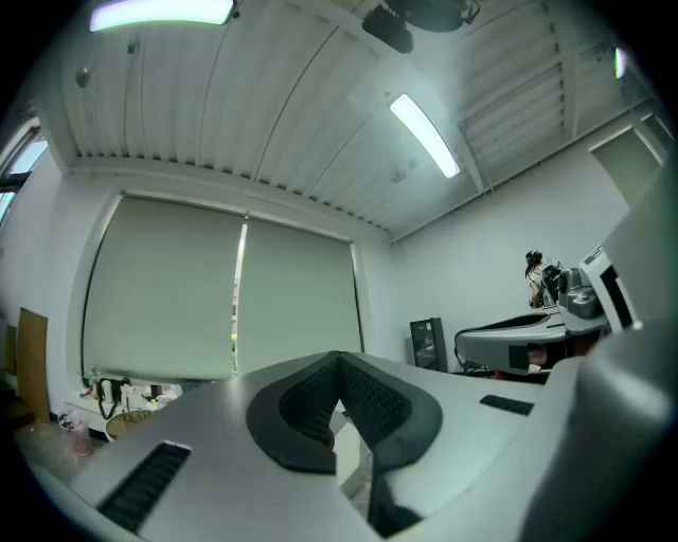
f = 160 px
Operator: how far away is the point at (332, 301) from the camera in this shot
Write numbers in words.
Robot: Two hundred twenty-seven centimetres.
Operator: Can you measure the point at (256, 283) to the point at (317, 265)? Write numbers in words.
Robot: Eighty-nine centimetres.
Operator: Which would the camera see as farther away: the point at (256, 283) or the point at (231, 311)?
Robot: The point at (256, 283).
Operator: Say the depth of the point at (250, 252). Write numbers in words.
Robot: One hundred eighty centimetres.
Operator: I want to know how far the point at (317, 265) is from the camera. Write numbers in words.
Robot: Two hundred thirty-two centimetres.
